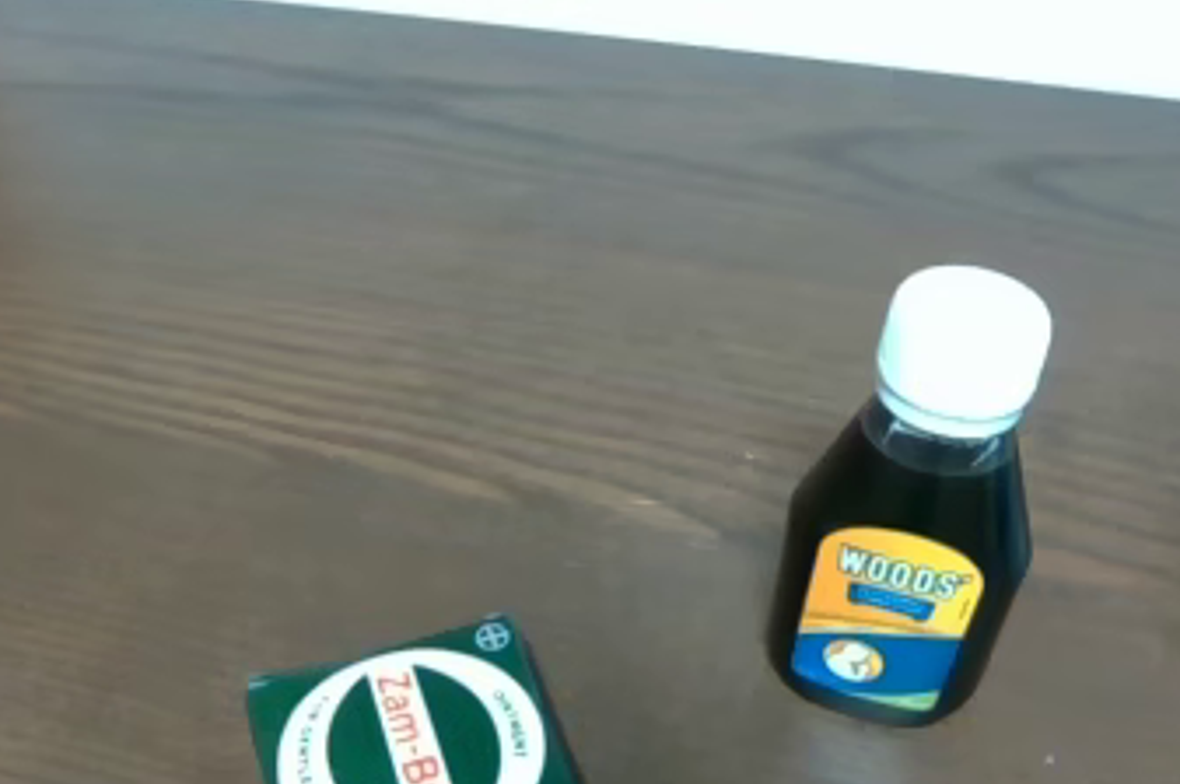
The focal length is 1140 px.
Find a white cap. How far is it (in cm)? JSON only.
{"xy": [971, 320], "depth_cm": 21.5}
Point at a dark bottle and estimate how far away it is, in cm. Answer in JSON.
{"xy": [908, 512], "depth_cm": 23.6}
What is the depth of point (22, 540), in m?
0.322
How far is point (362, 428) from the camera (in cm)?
36.0
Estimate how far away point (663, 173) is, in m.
0.485
